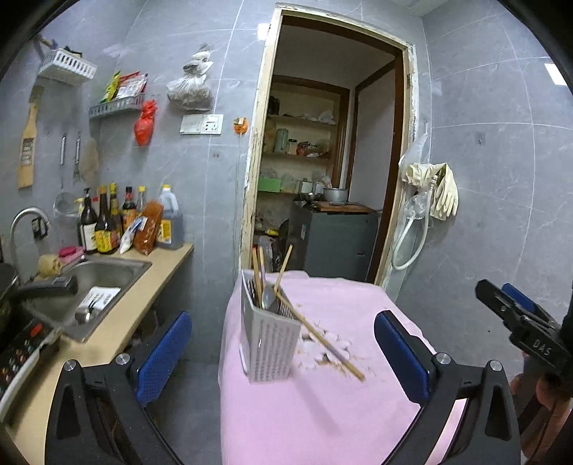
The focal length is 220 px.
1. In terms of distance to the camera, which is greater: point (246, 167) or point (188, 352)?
Point (188, 352).
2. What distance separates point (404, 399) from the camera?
~28.8 cm.
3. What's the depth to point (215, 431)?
~73.1 cm.
